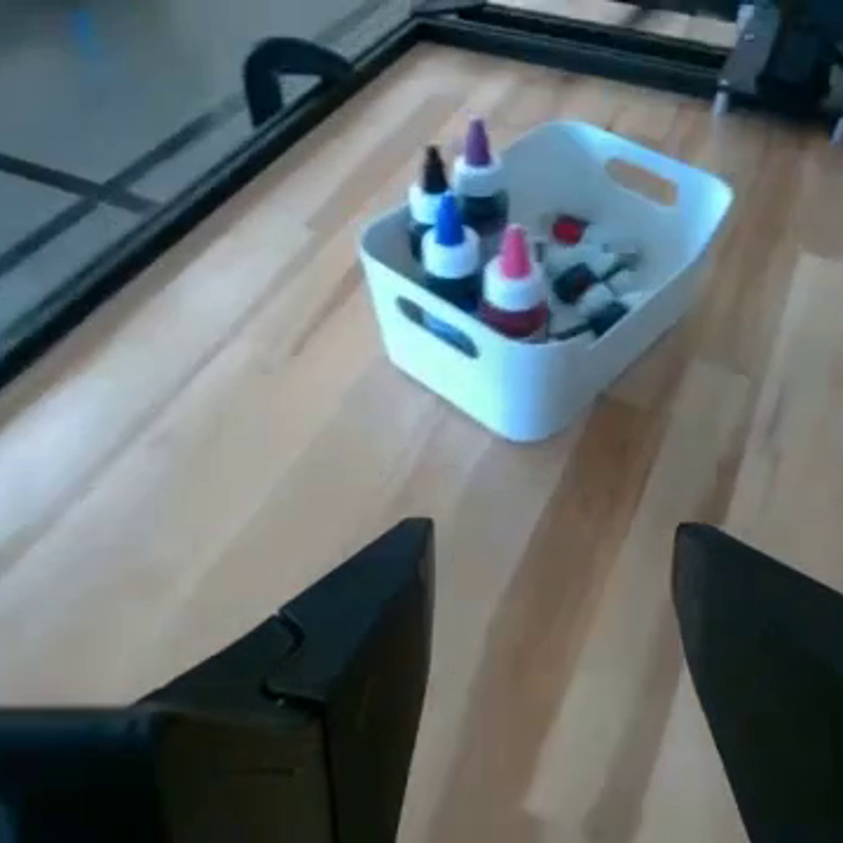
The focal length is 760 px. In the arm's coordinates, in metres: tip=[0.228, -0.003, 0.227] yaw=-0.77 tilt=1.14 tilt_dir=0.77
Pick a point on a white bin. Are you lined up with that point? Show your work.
White bin: at (528, 385)
Where the gripper would land if lowered straight down: below the image
Error right in the image ~ 0.018 m
Error up in the image ~ 0.236 m
Image right, in the arm's axes = (cos(yaw), sin(yaw)) = (cos(-0.77), sin(-0.77)) = (0.718, -0.696)
Image up, in the arm's axes = (-sin(yaw), cos(yaw)) = (0.696, 0.718)
Move = error right * image right + error up * image up = 0.018 * (0.718, -0.696) + 0.236 * (0.696, 0.718) = (0.177, 0.157) m
Goal = tip + move = (0.228, -0.003) + (0.177, 0.157) = (0.405, 0.154) m
Distance to move = sqrt(0.177**2 + 0.157**2) = 0.237 m
Lined up (within 0.02 m)? 0.237 >= 0.02, so no
